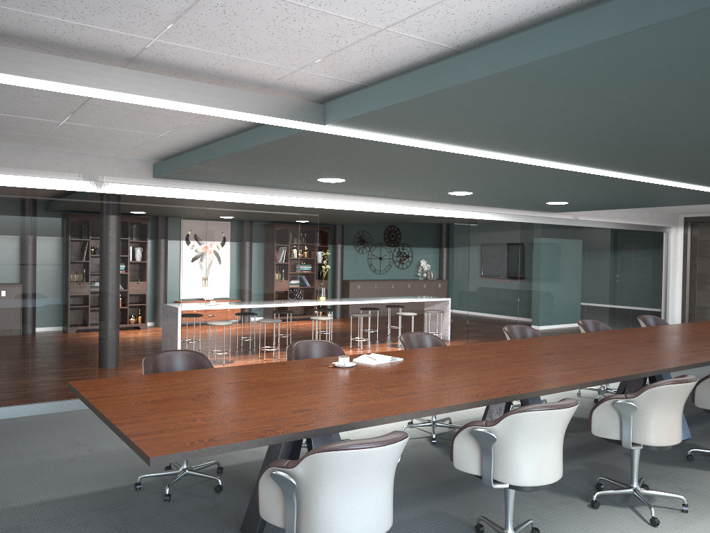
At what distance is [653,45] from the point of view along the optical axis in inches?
74.9

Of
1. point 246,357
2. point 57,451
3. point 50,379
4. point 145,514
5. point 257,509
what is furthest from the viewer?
point 246,357

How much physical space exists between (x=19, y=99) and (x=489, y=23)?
2.62 metres

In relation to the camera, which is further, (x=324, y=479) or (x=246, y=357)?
(x=246, y=357)

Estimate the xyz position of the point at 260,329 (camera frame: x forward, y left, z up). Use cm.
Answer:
(629, 97, -64)

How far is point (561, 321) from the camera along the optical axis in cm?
913

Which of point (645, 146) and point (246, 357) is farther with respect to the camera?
point (246, 357)

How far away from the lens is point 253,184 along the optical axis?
19.4 ft

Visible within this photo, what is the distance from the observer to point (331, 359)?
3892 mm

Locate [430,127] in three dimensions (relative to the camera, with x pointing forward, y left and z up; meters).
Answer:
(3.16, -0.39, 0.71)

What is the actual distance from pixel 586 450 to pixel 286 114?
3.19 metres

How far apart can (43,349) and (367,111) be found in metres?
3.78

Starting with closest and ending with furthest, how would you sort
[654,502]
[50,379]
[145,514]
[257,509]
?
[257,509] → [145,514] → [654,502] → [50,379]

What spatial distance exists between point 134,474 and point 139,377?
0.92m

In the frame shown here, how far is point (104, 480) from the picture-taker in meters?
3.67

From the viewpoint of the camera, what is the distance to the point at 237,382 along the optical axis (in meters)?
3.17

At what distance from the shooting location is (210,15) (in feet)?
7.02

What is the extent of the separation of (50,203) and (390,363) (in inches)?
129

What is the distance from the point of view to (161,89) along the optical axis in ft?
8.77

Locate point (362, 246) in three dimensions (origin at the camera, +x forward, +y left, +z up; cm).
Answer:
(1421, -17, 46)

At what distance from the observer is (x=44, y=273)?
202 inches

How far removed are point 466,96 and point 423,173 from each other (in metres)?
2.38

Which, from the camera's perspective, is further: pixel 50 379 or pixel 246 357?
pixel 246 357
